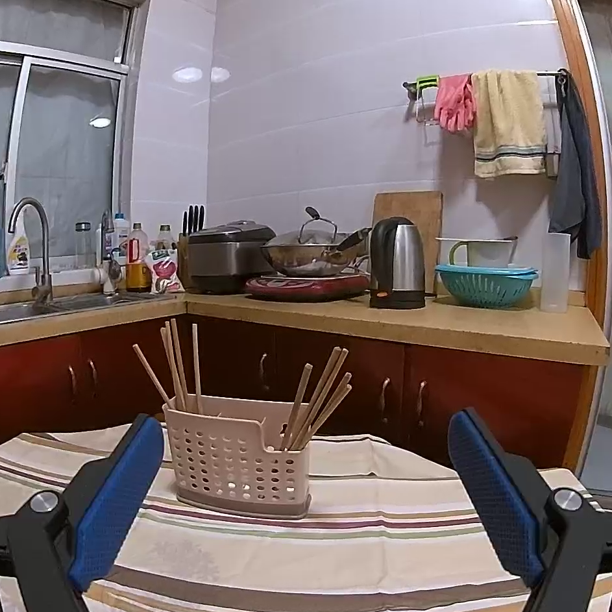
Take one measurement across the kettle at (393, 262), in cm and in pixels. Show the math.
True size ≈ 14.1 cm
Endpoints: (370, 262), (424, 262)
Size in pixels = 424 - 370 = 54 px
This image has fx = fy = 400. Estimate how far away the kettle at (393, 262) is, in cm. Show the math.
Distance from the camera = focal length × true size / size in pixels = 400 × 14.1 / 54 = 104.4 cm
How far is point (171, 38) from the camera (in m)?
1.635
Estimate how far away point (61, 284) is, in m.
1.374
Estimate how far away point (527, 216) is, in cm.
110.9
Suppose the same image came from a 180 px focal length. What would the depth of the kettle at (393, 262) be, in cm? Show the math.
Distance from the camera = focal length × true size / size in pixels = 180 × 14.1 / 54 = 47.0 cm
